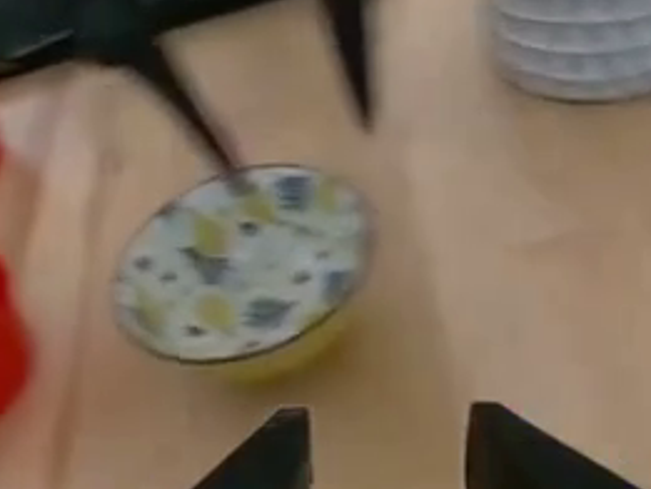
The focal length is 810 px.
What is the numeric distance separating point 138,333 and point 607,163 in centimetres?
25.1

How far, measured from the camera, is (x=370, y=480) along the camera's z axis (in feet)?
1.08

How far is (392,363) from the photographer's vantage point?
0.37 meters

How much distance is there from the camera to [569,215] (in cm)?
40.5

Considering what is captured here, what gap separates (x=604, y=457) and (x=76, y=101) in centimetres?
46.4

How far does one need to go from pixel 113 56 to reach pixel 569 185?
24.6 cm

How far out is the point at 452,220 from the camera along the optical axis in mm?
423

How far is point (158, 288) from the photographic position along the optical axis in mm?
389

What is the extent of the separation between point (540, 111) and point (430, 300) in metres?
0.15

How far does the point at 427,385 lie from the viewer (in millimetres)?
355

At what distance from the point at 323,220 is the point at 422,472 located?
0.428ft

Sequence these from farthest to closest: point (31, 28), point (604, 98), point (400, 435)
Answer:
point (604, 98), point (400, 435), point (31, 28)

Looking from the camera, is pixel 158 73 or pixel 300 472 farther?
pixel 158 73

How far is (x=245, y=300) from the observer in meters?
0.41

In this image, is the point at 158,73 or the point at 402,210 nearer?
the point at 158,73

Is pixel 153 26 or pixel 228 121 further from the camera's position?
pixel 228 121

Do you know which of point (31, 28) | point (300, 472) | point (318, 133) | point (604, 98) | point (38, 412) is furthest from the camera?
point (318, 133)

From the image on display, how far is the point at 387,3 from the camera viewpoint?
59.5 centimetres

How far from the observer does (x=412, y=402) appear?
0.35 metres

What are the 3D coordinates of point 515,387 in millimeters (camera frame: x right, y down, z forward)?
(81, 61, 343)

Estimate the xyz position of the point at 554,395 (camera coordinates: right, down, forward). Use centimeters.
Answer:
(9.5, 6.3, 33.6)

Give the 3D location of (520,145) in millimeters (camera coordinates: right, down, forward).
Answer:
(106, -53, 450)

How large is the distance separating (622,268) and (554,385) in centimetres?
7.2
